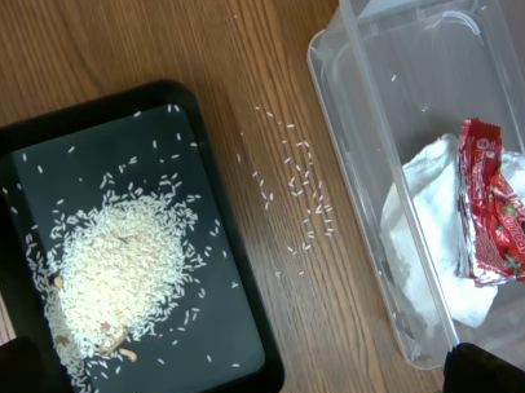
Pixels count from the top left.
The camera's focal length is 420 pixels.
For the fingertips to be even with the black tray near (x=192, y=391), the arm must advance 19 cm.
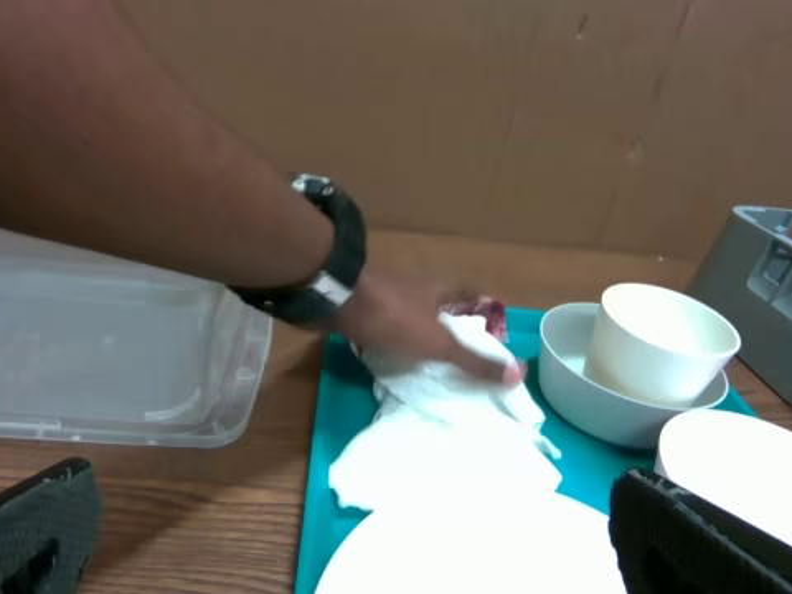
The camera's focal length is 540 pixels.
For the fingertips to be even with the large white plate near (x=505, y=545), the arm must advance 11 cm.
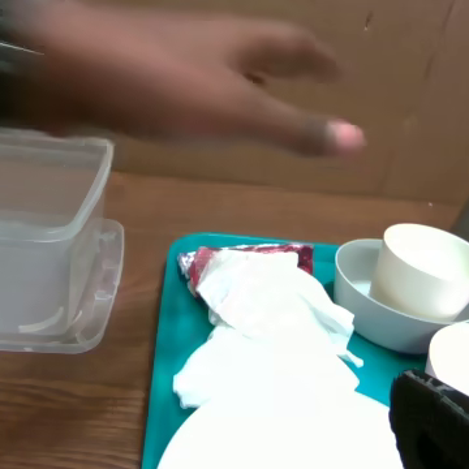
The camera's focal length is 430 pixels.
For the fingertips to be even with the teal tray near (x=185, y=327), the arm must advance 21 cm.
